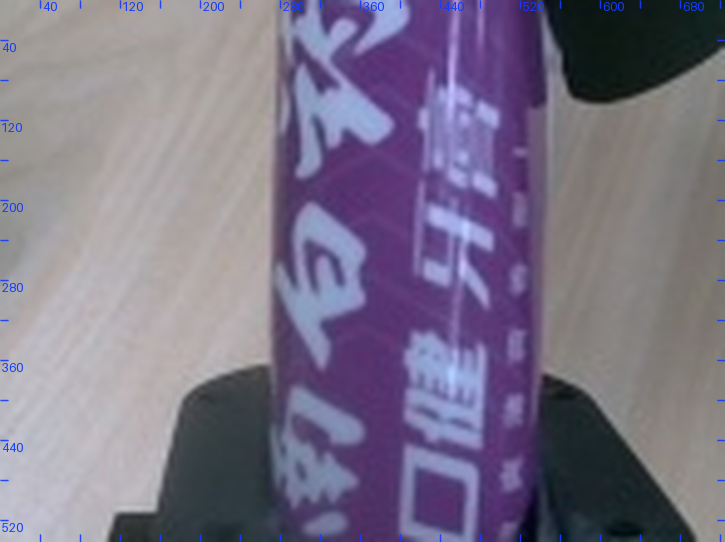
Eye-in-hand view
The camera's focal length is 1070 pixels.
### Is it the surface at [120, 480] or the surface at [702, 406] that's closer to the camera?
the surface at [120, 480]

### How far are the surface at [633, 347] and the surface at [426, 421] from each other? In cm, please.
16.6 cm

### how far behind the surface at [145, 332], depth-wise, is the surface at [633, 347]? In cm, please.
3.1 cm

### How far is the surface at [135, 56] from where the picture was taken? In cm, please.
24.7 cm

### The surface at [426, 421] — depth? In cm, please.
7.6 cm

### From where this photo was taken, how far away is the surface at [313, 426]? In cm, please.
7.8 cm

